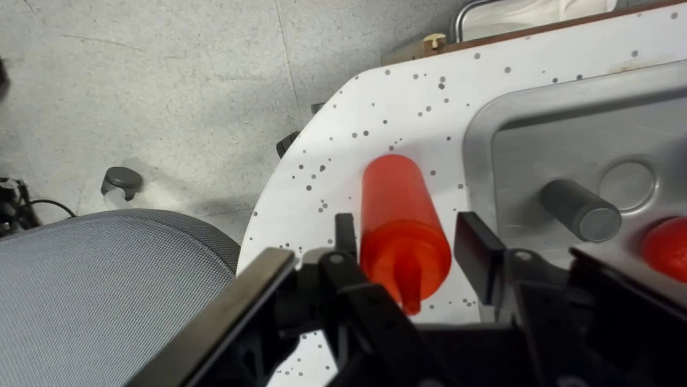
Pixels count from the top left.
What's the z-distance of the grey post at pixel column 583, row 212 from the camera, in cm? Reply in plain English. 23.8 centimetres or so.
How long is the grey post at pixel column 583, row 212 from one end to the other, in cm? Reply in plain English. About 5.9 centimetres.
